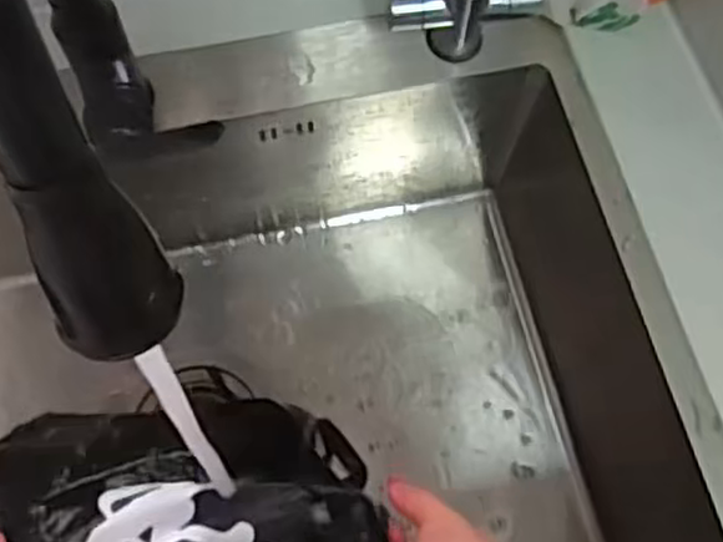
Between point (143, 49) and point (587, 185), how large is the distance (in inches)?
13.68

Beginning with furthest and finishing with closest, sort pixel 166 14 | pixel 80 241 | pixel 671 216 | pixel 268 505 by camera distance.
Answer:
pixel 166 14 → pixel 671 216 → pixel 268 505 → pixel 80 241

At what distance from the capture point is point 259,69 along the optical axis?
2.182 feet

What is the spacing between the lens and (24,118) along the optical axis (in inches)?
9.36

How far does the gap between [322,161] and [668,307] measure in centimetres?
30.6

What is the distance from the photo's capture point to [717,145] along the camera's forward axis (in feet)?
1.919

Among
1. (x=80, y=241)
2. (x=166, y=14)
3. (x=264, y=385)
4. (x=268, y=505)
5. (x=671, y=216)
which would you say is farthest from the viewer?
(x=264, y=385)

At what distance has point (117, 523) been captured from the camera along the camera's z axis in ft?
1.528

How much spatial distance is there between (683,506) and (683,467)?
0.026m

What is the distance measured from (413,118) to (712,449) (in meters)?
0.329

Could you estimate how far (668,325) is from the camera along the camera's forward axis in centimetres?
56.0

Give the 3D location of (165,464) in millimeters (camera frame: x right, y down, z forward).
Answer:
(-114, 109, 497)

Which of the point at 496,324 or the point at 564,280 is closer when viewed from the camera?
the point at 564,280

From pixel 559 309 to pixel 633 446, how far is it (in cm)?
12.7

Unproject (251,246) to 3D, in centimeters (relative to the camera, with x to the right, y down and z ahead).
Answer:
(-9.9, -2.5, 75.4)

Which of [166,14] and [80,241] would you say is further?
[166,14]

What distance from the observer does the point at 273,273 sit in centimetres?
75.2

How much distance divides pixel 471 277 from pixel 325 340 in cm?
13.9

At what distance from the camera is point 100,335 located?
0.303 m

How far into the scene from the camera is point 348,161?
0.727 metres

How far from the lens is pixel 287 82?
26.43 inches

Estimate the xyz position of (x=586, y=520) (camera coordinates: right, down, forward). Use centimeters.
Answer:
(17.0, 18.6, 68.9)

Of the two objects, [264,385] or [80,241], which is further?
[264,385]
